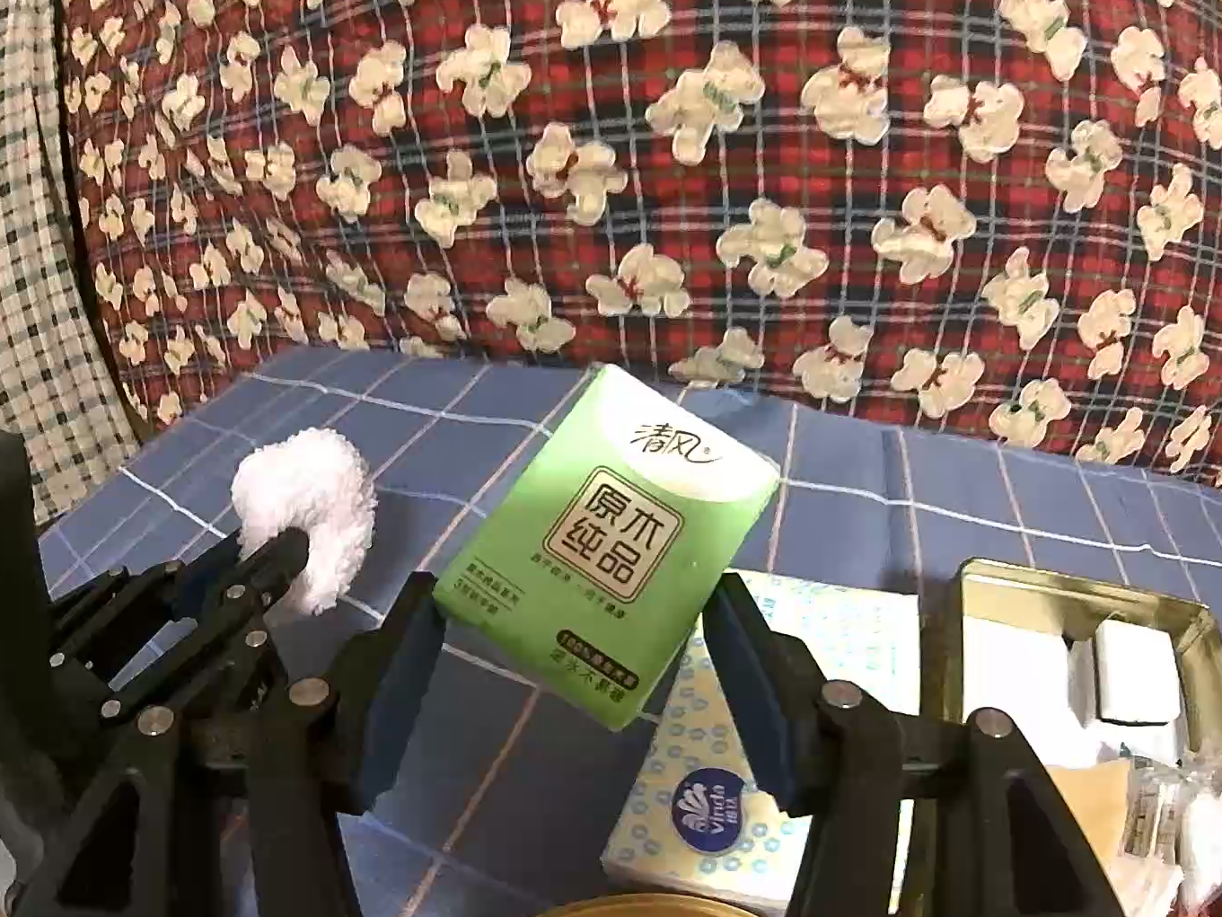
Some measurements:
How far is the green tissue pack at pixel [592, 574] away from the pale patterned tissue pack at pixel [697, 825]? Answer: 9.4 centimetres
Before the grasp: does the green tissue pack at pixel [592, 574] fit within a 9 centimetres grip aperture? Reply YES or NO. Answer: YES
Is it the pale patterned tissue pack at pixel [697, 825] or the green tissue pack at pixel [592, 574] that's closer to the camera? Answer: The green tissue pack
